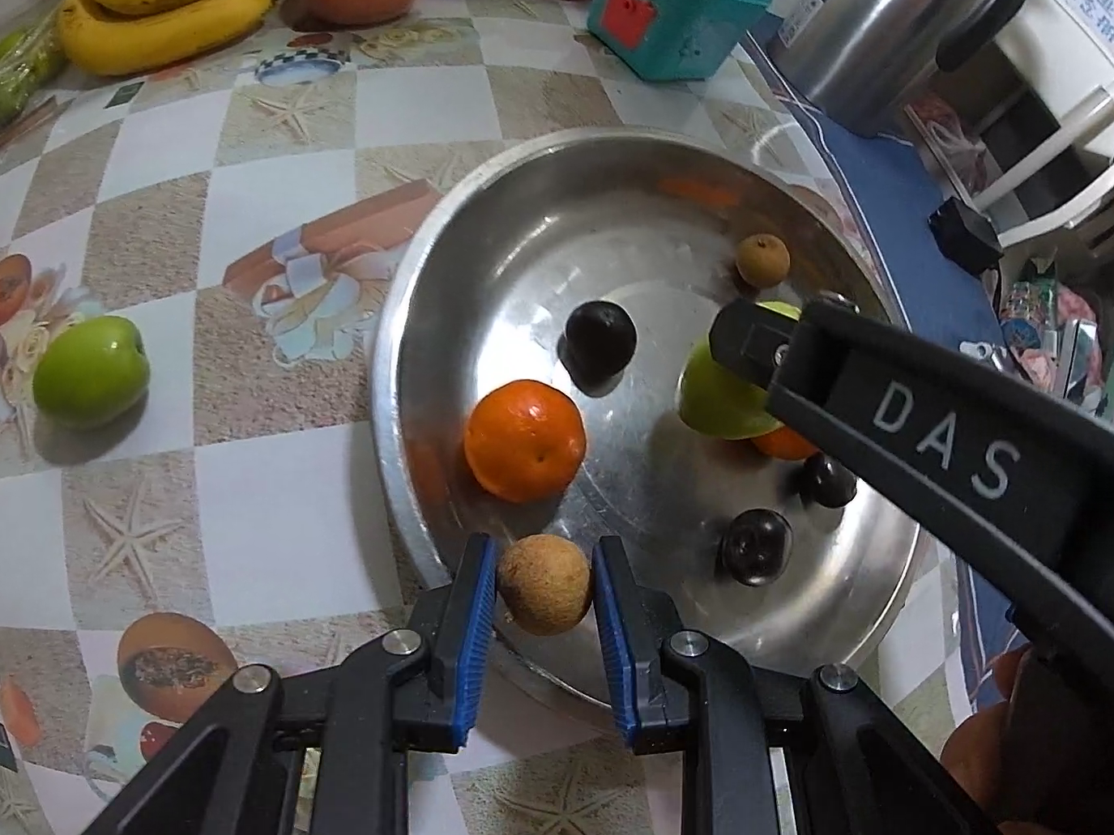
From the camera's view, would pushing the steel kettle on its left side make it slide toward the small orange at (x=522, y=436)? no
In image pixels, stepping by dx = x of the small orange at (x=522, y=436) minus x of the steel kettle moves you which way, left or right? left
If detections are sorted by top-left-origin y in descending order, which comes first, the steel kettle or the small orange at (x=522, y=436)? the small orange
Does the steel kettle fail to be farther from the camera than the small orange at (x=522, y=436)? no
